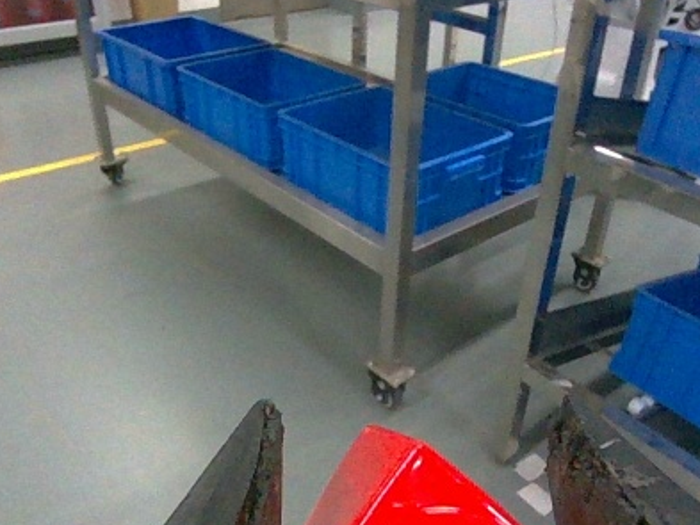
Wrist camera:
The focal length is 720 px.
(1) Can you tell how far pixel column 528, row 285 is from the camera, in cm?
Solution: Its depth is about 121.1 cm.
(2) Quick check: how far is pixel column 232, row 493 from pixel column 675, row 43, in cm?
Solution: Just about 107.6 cm.
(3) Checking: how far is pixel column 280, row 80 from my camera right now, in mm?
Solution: That's 2098 mm.
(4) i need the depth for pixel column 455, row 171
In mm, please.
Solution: Somewhere near 1419 mm.
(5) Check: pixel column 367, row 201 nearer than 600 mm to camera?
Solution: no
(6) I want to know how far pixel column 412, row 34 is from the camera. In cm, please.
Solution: Depth: 113.5 cm.
